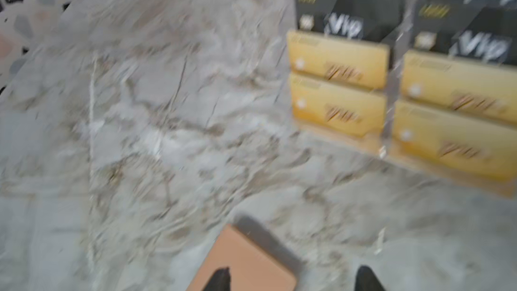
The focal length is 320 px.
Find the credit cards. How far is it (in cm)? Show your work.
Position in the image: (337, 62)
Edges: (288, 53), (387, 68)
Apparent size = √((387 - 288)² + (68 - 53)²) = 100 px
Real size ≈ 8.4 cm
Depth = focal length · real size / apparent size = 320 · 8.4 / 100 = 26.9 cm
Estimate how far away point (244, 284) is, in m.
0.24
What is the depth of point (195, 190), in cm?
31.0
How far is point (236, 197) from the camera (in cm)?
29.3
